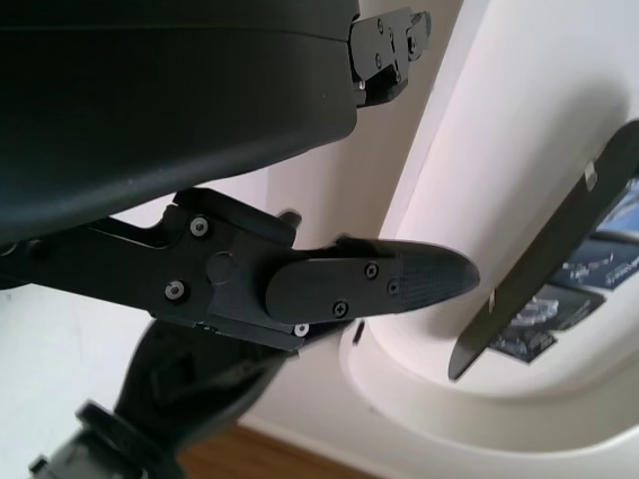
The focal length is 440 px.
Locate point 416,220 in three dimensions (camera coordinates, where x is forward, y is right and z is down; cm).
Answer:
(67.4, 14.7, -2.9)

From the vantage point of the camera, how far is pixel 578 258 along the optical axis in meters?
0.571

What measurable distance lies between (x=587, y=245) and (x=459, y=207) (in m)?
0.169

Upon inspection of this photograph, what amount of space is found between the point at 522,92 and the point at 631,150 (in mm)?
131

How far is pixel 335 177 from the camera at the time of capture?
621 mm

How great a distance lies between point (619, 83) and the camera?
0.476 m

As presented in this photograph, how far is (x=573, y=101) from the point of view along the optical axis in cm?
50.0

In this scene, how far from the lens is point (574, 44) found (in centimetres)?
45.9

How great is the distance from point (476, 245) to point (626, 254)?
194mm

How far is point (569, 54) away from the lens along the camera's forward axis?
0.467 meters

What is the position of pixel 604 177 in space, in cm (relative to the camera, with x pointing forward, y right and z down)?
(50.9, 33.1, -7.2)

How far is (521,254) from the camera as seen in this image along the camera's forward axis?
2.219 feet

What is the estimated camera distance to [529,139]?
54.4cm

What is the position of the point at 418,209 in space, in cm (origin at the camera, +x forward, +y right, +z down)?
(65.9, 14.8, -4.6)

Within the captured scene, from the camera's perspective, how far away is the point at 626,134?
1.616 ft
